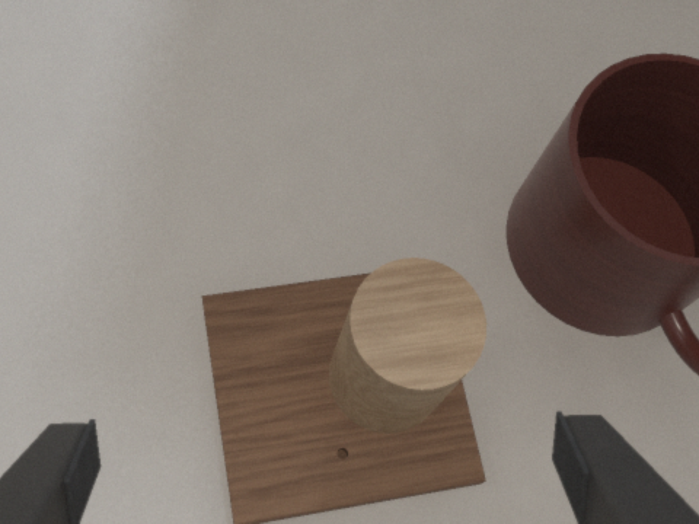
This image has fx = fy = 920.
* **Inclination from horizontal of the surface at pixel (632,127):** 90°
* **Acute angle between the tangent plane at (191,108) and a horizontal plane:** 0°
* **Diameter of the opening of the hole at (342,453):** 0.004 m
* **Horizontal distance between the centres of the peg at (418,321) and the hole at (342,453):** 0.034 m
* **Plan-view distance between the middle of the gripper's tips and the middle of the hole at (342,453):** 0.032 m
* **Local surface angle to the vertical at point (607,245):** 0°
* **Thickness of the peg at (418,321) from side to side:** 0.044 m
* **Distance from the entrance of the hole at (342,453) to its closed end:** 0.004 m
